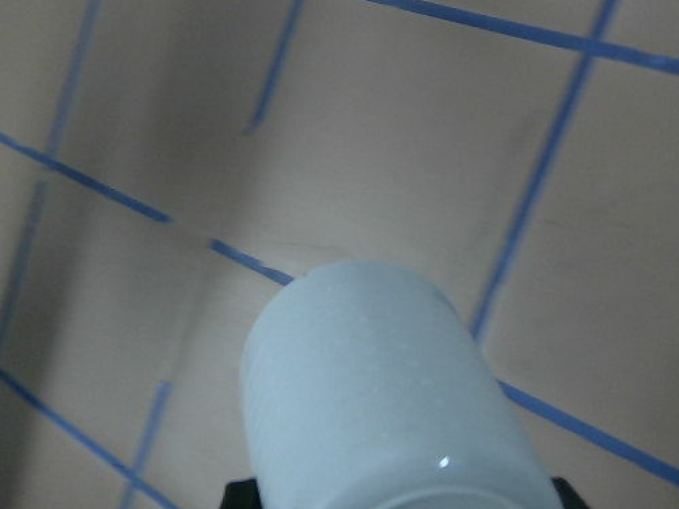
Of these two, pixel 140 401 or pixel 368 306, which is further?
pixel 140 401

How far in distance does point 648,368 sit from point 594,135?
0.511 ft

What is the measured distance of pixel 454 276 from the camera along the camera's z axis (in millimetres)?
453

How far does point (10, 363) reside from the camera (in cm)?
68.3

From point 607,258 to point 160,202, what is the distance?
0.394 metres

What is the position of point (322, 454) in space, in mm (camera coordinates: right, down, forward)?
(-3, 37, 116)

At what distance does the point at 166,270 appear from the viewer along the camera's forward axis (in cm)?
58.5

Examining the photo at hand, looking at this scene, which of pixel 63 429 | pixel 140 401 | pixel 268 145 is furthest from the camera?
pixel 63 429

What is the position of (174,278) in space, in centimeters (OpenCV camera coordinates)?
(-15.1, 2.3, 57.9)

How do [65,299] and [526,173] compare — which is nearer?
[526,173]

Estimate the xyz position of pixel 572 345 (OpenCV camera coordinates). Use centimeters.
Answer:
(15.5, 6.0, 41.1)

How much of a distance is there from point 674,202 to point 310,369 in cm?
33.9

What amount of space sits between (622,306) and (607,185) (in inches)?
3.13

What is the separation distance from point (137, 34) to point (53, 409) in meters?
0.386

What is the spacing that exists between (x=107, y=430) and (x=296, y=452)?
21.54 inches

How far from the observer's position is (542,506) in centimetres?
11.2

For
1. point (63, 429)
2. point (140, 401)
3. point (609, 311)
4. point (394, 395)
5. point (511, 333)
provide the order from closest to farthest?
point (394, 395) → point (609, 311) → point (511, 333) → point (140, 401) → point (63, 429)

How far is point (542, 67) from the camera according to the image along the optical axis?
0.434m

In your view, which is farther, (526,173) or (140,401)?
(140,401)

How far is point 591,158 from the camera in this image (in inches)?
16.33

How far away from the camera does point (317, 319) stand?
0.147 metres

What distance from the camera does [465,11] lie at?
1.524 ft

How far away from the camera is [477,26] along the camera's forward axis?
45.9cm
